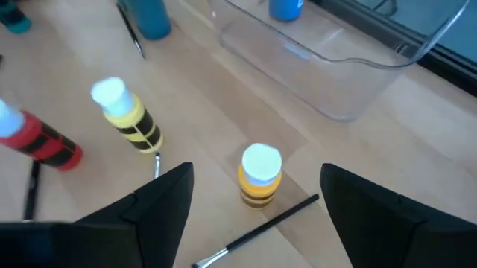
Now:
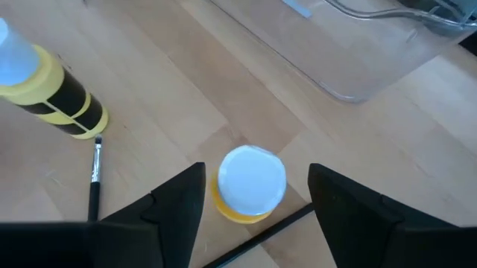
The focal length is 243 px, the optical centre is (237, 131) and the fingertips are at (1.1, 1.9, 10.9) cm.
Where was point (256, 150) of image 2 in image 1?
[263, 146]
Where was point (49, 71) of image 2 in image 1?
[138, 107]
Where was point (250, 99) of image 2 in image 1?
[264, 122]
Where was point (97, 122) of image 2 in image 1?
[157, 140]
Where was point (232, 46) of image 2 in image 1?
[250, 83]
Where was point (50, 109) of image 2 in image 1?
[135, 130]
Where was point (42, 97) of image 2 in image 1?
[133, 123]
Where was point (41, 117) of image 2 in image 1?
[127, 136]
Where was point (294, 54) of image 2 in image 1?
[296, 87]
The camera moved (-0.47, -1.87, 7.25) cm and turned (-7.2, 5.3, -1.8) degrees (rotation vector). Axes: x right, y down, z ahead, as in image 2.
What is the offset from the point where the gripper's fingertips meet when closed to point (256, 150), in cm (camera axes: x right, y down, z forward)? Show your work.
Same point in image 1: (263, 146)
Lens distortion: small
With the camera's turn undone = (263, 146) rotated by (7.2, -5.3, 1.8) degrees = (240, 116)
Shift in y = 116 - 150 = -34 px
Pixels from centre = 116 - 131 = -15 px
Depth = (focal length * move down - pixels from centre * move ahead) / shift = (243 * (-1.87) - (-15) * 7.25) / (-34) = (-454.41 - (-108.75)) / (-34) = -345.66 / (-34) = 10.2 cm
Right of the camera = (x - centre x) * depth / focal length = (256 - 237) * 10.2 / 243 = 0.8 cm
Down from the camera = (y - centre y) * depth / focal length = (150 - 131) * 10.2 / 243 = 0.8 cm
Offset = (right, down, depth) - fingertips = (0.8, 0.8, 10.2) - (1.1, 1.9, 10.9) = (-0.3, -1.1, -0.7) cm
Between the fingers? maybe
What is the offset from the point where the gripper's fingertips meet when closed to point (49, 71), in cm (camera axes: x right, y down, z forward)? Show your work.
Same point in image 1: (138, 107)
Lens distortion: small
With the camera's turn undone = (138, 107) rotated by (7.2, -5.3, 1.8) degrees = (109, 70)
Shift in x = 109 - 49 = 60 px
Pixels from centre = 109 - 237 = -128 px
Depth = (focal length * move right - pixels from centre * move ahead) / shift = (243 * (-0.47) - (-128) * 7.25) / 60 = (-114.21 - (-928)) / 60 = 813.79 / 60 = 13.6 cm
Right of the camera = (x - centre x) * depth / focal length = (49 - 237) * 13.6 / 243 = -10.5 cm
Down from the camera = (y - centre y) * depth / focal length = (71 - 131) * 13.6 / 243 = -3.4 cm
Offset = (right, down, depth) - fingertips = (-10.5, -3.4, 13.6) - (1.1, 1.9, 10.9) = (-11.6, -5.3, 2.7) cm
Between the fingers? no
